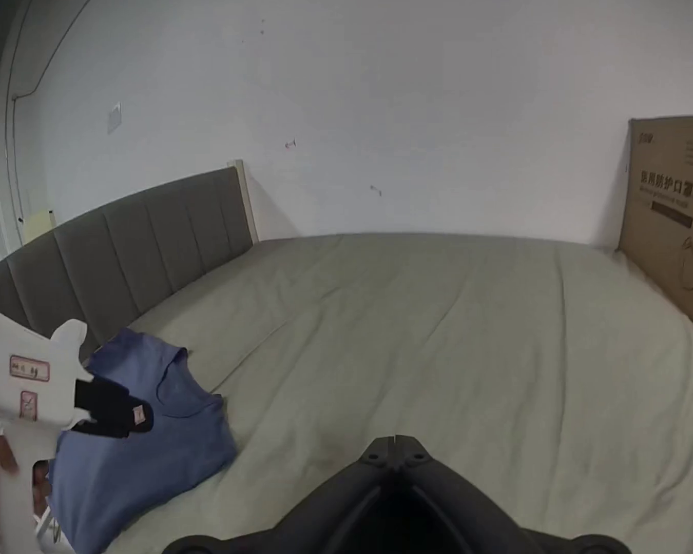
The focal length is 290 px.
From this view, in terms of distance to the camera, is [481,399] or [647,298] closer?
[481,399]

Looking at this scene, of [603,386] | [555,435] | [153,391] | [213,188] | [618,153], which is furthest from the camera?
[213,188]

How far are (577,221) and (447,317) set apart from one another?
0.76 metres

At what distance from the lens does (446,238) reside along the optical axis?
3.091ft

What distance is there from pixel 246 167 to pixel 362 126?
1.783 ft

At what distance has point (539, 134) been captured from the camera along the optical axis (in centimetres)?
75.9

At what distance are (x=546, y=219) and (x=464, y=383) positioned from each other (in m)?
0.83

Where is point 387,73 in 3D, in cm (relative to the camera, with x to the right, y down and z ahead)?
(11.1, -72.1, 87.2)

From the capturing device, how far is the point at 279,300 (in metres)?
0.66

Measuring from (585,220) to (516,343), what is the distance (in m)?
0.77

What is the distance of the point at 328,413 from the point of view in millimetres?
332

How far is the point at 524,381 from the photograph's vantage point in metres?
0.32

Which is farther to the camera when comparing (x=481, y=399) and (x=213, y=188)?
(x=213, y=188)

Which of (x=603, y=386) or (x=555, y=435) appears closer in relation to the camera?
(x=555, y=435)

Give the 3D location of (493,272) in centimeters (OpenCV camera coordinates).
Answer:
(35.2, -2.0, 64.6)

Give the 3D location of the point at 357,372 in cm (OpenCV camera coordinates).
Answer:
(1.3, 13.4, 39.6)

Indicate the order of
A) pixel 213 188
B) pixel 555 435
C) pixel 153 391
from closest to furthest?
pixel 555 435 < pixel 153 391 < pixel 213 188

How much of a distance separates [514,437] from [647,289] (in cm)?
64.4

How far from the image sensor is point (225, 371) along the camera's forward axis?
446 millimetres

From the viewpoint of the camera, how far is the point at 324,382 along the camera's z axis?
0.39 metres

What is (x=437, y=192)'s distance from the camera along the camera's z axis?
98.0 centimetres

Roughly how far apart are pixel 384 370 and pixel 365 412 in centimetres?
8.1

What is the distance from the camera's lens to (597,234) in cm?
78.3
